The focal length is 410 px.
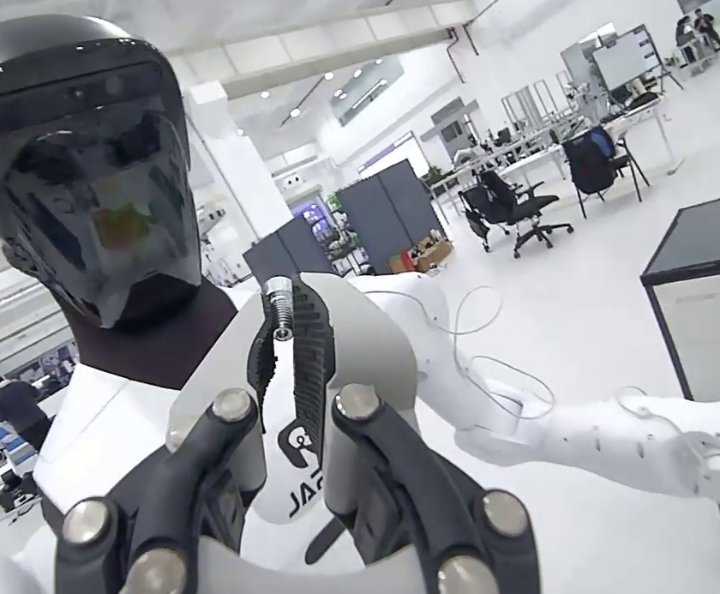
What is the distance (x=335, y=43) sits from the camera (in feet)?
20.00

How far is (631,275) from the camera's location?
118.67 inches

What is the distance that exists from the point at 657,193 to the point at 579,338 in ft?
7.59

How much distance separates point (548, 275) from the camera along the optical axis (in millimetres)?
3800

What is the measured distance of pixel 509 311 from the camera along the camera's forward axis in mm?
3602

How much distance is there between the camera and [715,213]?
913 mm

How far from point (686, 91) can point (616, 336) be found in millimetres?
4345

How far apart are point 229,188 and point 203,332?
5062 millimetres

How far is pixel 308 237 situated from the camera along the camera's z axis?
328.1 cm

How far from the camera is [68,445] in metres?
0.28

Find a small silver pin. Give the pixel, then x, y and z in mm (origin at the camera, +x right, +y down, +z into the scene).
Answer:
(278, 291), at (-28, -2, 127)

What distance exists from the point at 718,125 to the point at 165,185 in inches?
222.29

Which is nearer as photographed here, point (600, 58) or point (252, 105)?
point (600, 58)

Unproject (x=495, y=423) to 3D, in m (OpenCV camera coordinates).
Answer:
(0.182, 0.179, 0.590)

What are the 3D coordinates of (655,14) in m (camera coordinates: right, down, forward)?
(3.902, -3.744, 5.547)

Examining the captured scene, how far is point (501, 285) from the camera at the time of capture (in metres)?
4.21

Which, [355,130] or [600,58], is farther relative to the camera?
[355,130]

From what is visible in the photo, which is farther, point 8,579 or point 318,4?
point 318,4
